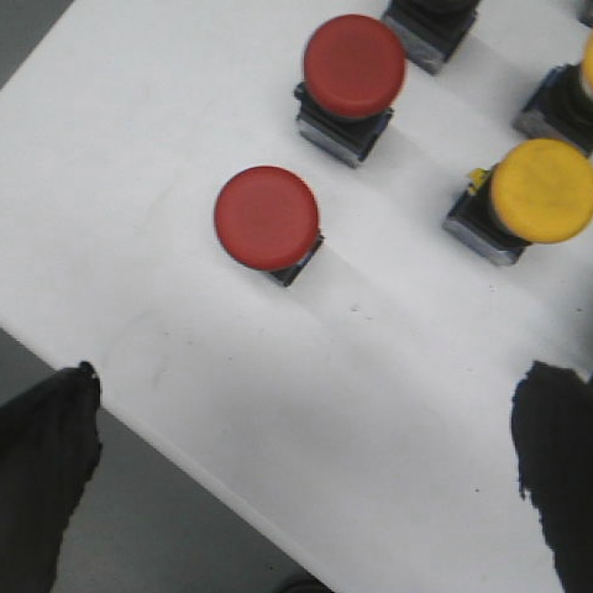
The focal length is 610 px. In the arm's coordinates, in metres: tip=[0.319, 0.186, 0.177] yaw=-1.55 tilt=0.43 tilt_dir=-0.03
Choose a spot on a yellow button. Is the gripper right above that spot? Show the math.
Yellow button: pixel (546, 185)
Where the gripper would land: (292, 367)
Gap right in the picture ~ 0.088 m
Gap up in the picture ~ 0.073 m
Picture right, in the arm's axes = (cos(yaw), sin(yaw)) = (cos(-1.55), sin(-1.55)) = (0.021, -1.000)
Picture up, in the arm's axes = (-sin(yaw), cos(yaw)) = (1.000, 0.021)
Move = gap right * picture right + gap up * picture up = 0.088 * (0.021, -1.000) + 0.073 * (1.000, 0.021) = (0.075, -0.086) m
Goal = tip + move = (0.319, 0.186) + (0.075, -0.086) = (0.394, 0.100) m
Distance to move = sqrt(0.075**2 + (-0.086)**2) = 0.114 m
Lined up (within 0.02 m)? 0.114 >= 0.02, so no
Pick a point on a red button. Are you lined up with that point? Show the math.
Red button: pixel (353, 61)
Where the gripper would land: (292, 367)
Gap right in the picture ~ 0.017 m
Gap up in the picture ~ 0.117 m
Picture right, in the arm's axes = (cos(yaw), sin(yaw)) = (cos(-1.55), sin(-1.55)) = (0.021, -1.000)
Picture up, in the arm's axes = (-sin(yaw), cos(yaw)) = (1.000, 0.021)
Move = gap right * picture right + gap up * picture up = 0.017 * (0.021, -1.000) + 0.117 * (1.000, 0.021) = (0.117, -0.015) m
Goal = tip + move = (0.319, 0.186) + (0.117, -0.015) = (0.436, 0.171) m
Distance to move = sqrt(0.117**2 + (-0.015)**2) = 0.118 m
Lined up (within 0.02 m)? 0.118 >= 0.02, so no
